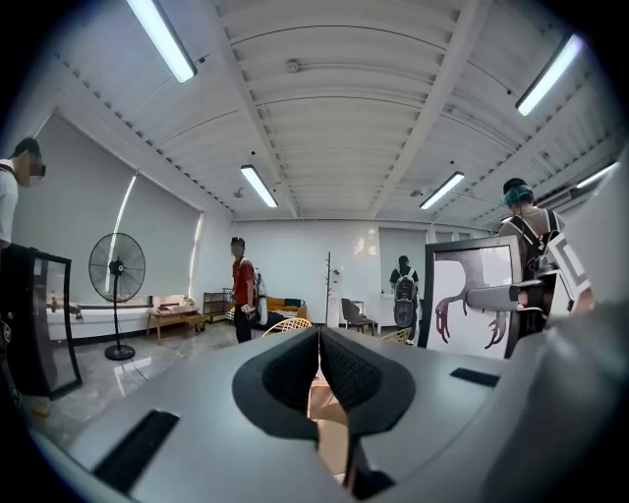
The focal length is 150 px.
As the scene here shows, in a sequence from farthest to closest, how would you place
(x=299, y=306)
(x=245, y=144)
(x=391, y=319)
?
(x=299, y=306) > (x=391, y=319) > (x=245, y=144)

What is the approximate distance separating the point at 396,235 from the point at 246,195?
389.0 cm

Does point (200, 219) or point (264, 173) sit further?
point (200, 219)

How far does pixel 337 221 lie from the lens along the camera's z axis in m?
3.799

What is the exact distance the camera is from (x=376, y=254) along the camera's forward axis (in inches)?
139.58

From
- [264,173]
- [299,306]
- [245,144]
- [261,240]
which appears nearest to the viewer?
[245,144]

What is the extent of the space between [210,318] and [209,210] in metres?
2.496

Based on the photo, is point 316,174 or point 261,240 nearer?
point 316,174

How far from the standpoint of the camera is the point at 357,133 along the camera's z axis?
60.84 inches

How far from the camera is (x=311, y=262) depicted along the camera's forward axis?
3.638 meters

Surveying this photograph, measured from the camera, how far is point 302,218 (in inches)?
147.01

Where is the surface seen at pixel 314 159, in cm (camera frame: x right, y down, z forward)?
(-2.9, -142.2, 206.1)

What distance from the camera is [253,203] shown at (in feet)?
11.442

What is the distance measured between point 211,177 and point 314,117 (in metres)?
2.241

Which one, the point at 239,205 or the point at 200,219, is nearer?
the point at 200,219

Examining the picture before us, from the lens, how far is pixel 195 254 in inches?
111.47

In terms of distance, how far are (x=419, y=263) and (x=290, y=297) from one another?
3.454m

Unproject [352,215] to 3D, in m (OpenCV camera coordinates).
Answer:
(0.897, -0.931, 3.650)

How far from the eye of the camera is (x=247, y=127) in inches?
56.46

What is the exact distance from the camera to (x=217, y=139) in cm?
155.1

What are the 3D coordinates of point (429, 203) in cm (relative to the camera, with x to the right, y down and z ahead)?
(215.3, -92.7, 236.4)

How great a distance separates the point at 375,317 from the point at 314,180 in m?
3.062

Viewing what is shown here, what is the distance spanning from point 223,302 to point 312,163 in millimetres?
3808
